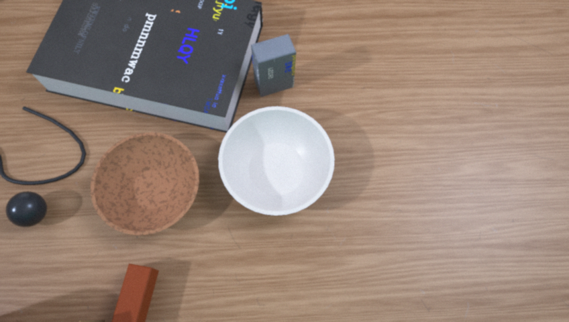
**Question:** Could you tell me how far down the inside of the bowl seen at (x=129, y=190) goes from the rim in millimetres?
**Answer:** 21mm

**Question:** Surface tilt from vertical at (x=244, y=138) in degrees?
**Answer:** 36 degrees

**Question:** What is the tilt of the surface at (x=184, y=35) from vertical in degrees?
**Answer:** 90 degrees

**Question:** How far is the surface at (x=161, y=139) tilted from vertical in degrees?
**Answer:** 37 degrees

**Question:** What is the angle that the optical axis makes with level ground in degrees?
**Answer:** 70 degrees

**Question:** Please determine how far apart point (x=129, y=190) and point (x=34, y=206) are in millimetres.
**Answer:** 70mm

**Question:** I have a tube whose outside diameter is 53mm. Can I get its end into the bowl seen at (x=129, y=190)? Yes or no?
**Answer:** Yes

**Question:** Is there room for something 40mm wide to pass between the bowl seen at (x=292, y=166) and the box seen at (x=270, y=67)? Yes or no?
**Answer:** No

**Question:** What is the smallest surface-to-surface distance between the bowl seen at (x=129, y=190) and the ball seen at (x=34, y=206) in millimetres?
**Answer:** 40mm

